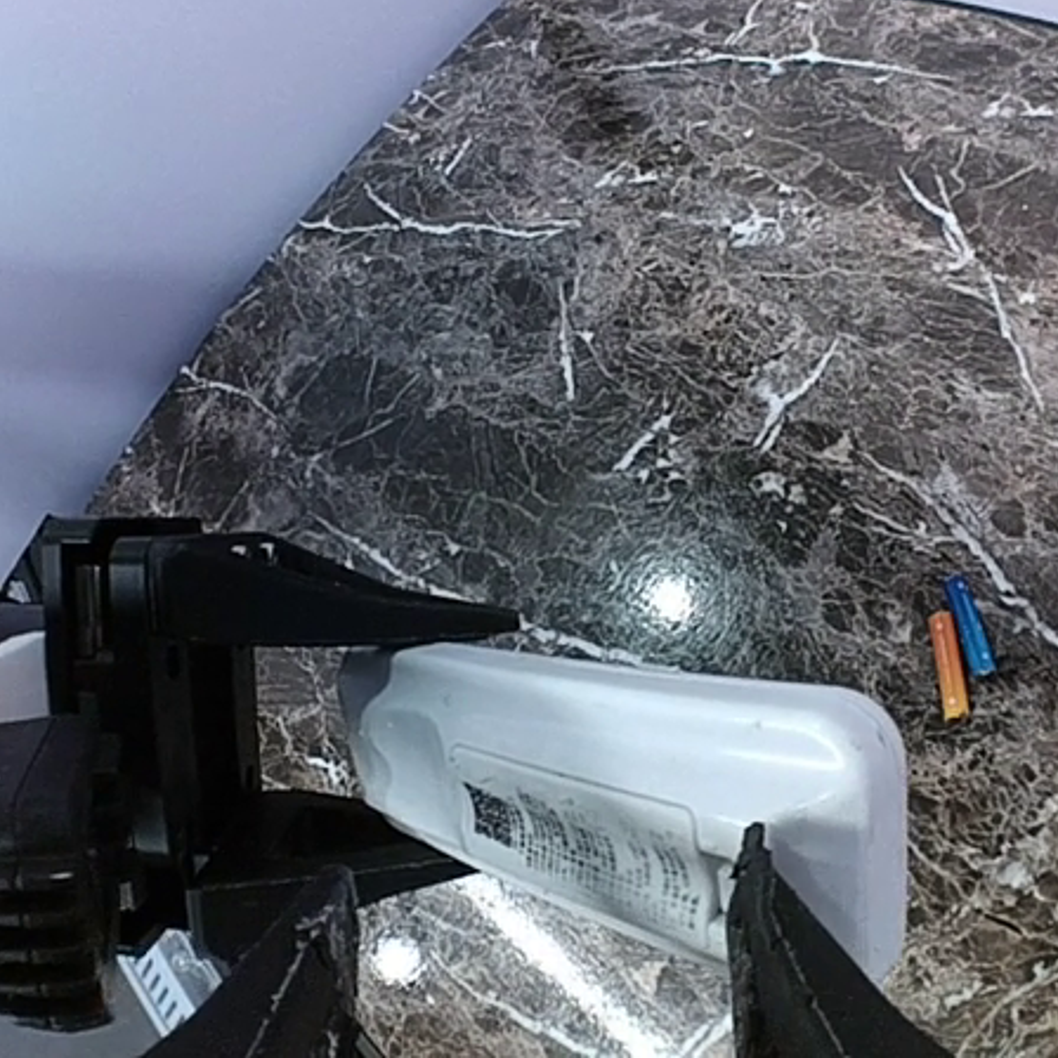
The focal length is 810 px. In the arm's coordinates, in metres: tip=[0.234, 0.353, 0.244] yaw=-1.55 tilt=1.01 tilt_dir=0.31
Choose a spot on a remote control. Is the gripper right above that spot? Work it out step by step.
Remote control: pixel (634, 787)
Where the gripper would land: (621, 901)
Gap right in the picture ≈ 0.006 m
Gap up in the picture ≈ 0.017 m
Picture right, in the arm's axes = (cos(yaw), sin(yaw)) = (cos(-1.55), sin(-1.55)) = (0.021, -1.000)
Picture up, in the arm's axes = (-sin(yaw), cos(yaw)) = (1.000, 0.021)
Move = gap right · picture right + gap up · picture up = 0.006 · (0.021, -1.000) + 0.017 · (1.000, 0.021) = (0.017, -0.006) m
Target = tip + move = (0.234, 0.353) + (0.017, -0.006) = (0.251, 0.347) m
Distance to move = √(0.017² + (-0.006)²) = 0.018 m
Lined up (within 0.02 m)? 0.018 < 0.02, so yes
